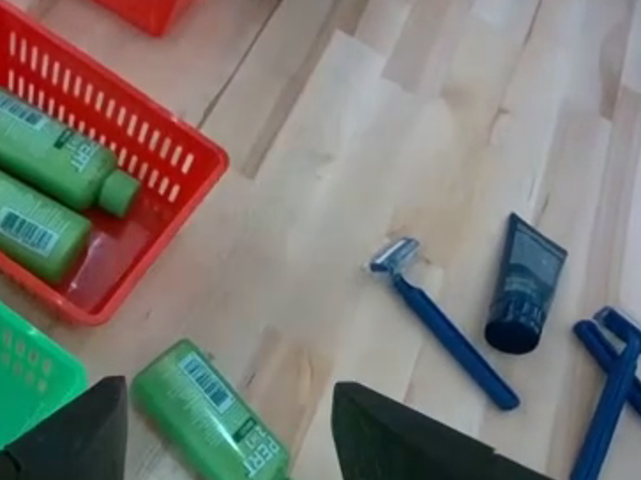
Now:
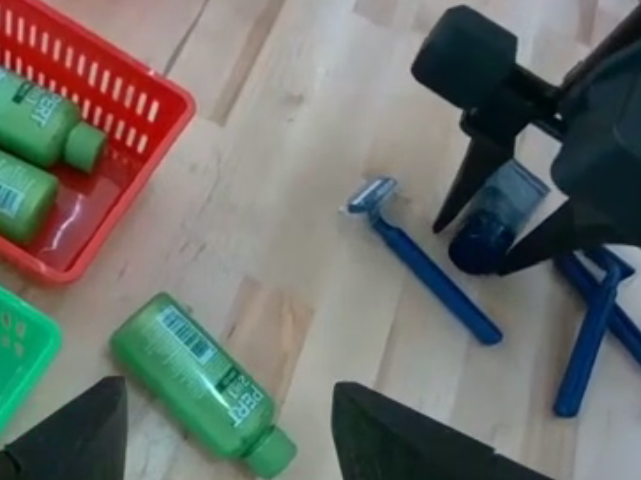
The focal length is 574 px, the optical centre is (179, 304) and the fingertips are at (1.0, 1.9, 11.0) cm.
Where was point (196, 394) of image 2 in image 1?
[213, 442]
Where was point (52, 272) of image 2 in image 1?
[80, 313]
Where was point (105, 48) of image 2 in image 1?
[144, 102]
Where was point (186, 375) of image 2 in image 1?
[204, 422]
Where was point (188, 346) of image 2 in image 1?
[207, 394]
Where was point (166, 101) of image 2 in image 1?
[201, 155]
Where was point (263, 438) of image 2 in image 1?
out of view
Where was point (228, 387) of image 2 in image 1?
[245, 437]
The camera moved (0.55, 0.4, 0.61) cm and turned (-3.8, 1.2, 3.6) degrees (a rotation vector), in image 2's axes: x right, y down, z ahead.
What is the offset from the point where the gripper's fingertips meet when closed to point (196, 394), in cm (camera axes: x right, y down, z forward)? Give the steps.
Match in image 1: (213, 442)
Lens distortion: small
With the camera's turn undone = (213, 442) rotated by (3.8, -1.2, -3.6) degrees = (208, 400)
Parallax in x = 208 - 196 = 12 px
Pixels from centre = 208 - 179 = 29 px
Depth = (focal length * move right - pixels from centre * move ahead) / parallax = (574 * 0.55 - 29 * 0.61) / 12 = (315.7 - 17.69) / 12 = 298.01 / 12 = 24.8 cm
Right of the camera = (x - centre x) * depth / focal length = (196 - 179) * 24.8 / 574 = 0.7 cm
Down from the camera = (y - centre y) * depth / focal length = (394 - 304) * 24.8 / 574 = 3.9 cm
Offset = (right, down, depth) - fingertips = (0.7, 3.9, 24.8) - (1.0, 1.9, 11.0) = (-0.3, 2.0, 13.8) cm
Between the fingers? no
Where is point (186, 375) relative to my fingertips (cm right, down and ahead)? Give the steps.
Match in image 1: (204, 422)
Lens distortion: small
With the camera's turn undone = (204, 422) rotated by (3.8, -1.2, -3.6) degrees = (198, 381)
Parallax in x = 198 - 186 = 12 px
Pixels from centre = 198 - 179 = 19 px
Depth = (focal length * move right - pixels from centre * move ahead) / parallax = (574 * 0.55 - 19 * 0.61) / 12 = (315.7 - 11.59) / 12 = 304.11 / 12 = 25.3 cm
Right of the camera = (x - centre x) * depth / focal length = (186 - 179) * 25.3 / 574 = 0.3 cm
Down from the camera = (y - centre y) * depth / focal length = (375 - 304) * 25.3 / 574 = 3.1 cm
Offset = (right, down, depth) - fingertips = (0.3, 3.1, 25.3) - (1.0, 1.9, 11.0) = (-0.7, 1.2, 14.3) cm
Between the fingers? no
